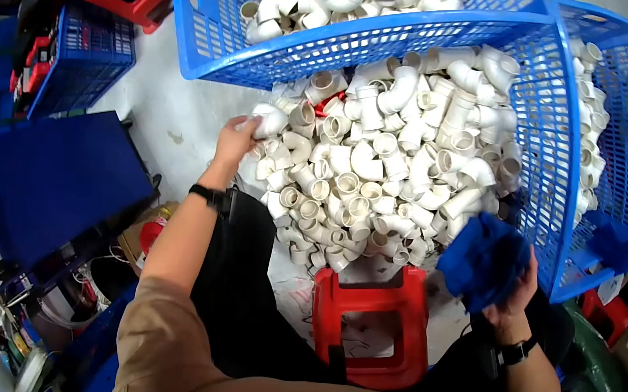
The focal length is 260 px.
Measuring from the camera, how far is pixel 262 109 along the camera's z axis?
1.751ft

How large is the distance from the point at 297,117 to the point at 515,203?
72.3 centimetres

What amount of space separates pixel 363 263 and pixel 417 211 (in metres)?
0.308

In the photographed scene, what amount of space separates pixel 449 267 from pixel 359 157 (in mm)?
368

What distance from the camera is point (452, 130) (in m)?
0.522

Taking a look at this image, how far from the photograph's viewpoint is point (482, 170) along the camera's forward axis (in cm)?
52.6

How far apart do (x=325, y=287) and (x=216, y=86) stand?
80.1 centimetres

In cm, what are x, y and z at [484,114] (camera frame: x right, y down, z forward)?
(39.7, -19.2, 48.0)

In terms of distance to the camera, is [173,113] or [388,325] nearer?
[173,113]

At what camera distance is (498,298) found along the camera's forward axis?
273mm

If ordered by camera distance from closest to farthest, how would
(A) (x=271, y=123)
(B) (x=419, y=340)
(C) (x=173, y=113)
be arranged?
(A) (x=271, y=123), (B) (x=419, y=340), (C) (x=173, y=113)

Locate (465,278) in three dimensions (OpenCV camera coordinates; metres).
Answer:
(0.227, 0.127, 0.324)

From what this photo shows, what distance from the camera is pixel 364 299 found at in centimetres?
74.5

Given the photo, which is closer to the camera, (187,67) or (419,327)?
(187,67)

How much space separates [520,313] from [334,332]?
0.494 m

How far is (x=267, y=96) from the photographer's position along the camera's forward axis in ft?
2.498

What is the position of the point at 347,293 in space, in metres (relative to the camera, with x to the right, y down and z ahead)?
(0.105, 0.315, 0.780)

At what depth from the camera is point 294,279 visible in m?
0.945

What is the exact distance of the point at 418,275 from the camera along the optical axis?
2.766ft

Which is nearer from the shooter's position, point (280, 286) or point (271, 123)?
point (271, 123)

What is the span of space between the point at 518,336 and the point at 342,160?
1.811 feet

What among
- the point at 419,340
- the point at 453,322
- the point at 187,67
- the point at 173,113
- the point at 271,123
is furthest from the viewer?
the point at 453,322

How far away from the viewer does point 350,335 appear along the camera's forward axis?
99.5 cm
